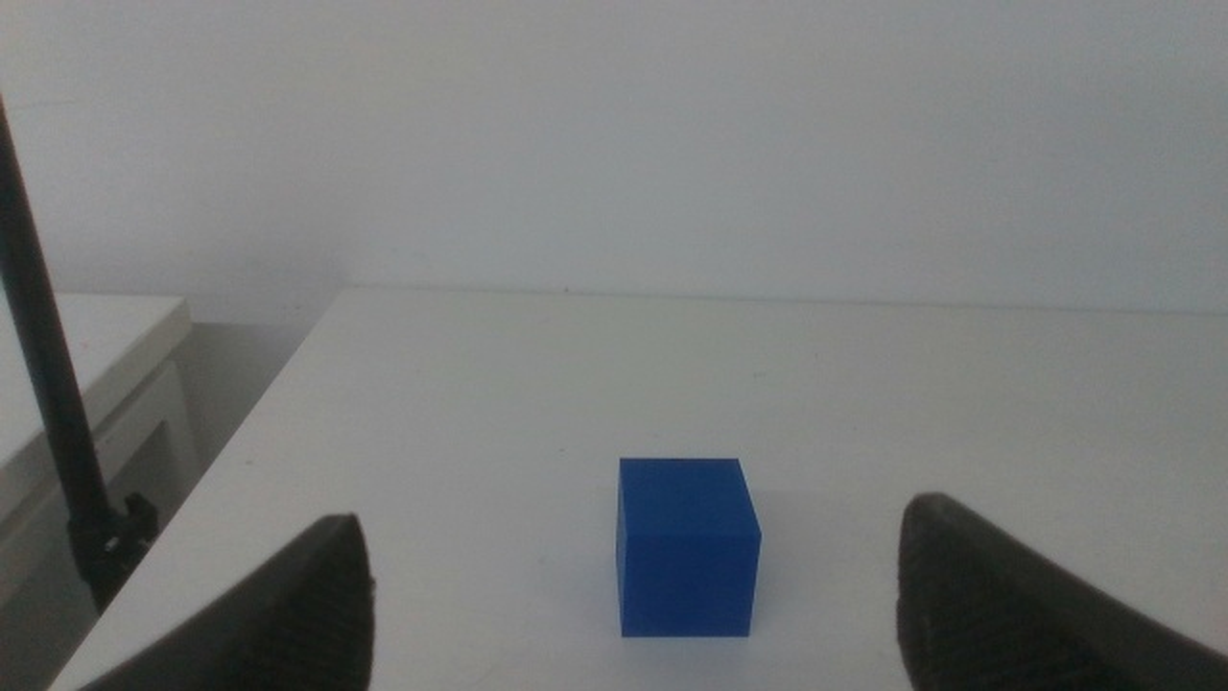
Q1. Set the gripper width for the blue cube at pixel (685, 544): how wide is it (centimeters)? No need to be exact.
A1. I'd estimate 5 cm.

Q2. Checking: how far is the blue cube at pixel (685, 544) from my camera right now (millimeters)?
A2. It's about 320 mm away.

